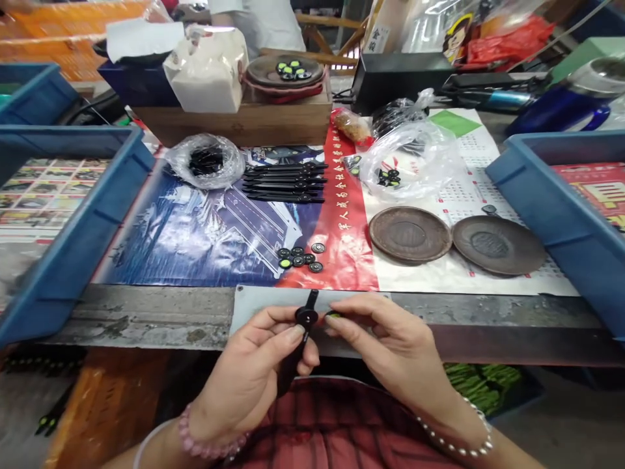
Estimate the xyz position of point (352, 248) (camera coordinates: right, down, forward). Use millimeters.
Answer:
(58, 27, 315)

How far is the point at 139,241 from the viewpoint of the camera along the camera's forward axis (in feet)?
0.970

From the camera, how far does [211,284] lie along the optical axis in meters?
0.272

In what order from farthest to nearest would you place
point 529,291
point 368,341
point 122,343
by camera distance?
point 529,291, point 122,343, point 368,341

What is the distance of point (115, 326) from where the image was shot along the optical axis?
0.784ft

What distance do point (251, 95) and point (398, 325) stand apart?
1.557 feet

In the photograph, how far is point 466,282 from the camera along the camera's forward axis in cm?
30.5

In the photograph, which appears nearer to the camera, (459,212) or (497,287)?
(497,287)

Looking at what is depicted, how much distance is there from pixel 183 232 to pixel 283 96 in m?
0.323

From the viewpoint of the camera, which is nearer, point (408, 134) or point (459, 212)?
point (408, 134)

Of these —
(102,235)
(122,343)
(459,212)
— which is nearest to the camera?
(122,343)

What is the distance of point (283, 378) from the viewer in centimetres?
19.2

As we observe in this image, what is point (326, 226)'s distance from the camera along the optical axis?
1.088 feet

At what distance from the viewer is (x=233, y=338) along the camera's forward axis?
7.37 inches

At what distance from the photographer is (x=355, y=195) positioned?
0.371 m

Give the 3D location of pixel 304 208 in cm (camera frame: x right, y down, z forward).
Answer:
(-1.5, -5.9, 34.9)

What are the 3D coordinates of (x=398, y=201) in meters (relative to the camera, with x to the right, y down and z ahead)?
(0.143, -0.074, 0.366)

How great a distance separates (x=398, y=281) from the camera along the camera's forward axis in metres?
0.293

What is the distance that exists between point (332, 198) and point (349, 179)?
65mm

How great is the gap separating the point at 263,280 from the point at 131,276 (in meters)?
0.191

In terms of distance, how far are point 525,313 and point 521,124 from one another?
0.458m

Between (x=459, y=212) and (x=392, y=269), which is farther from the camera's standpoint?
(x=459, y=212)

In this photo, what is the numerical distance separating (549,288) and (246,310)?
0.405 meters
